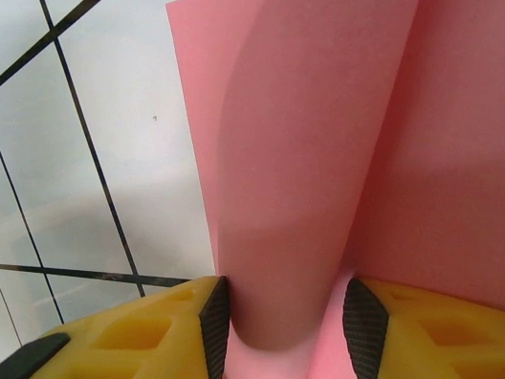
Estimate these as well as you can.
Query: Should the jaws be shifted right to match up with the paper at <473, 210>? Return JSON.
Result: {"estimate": true}
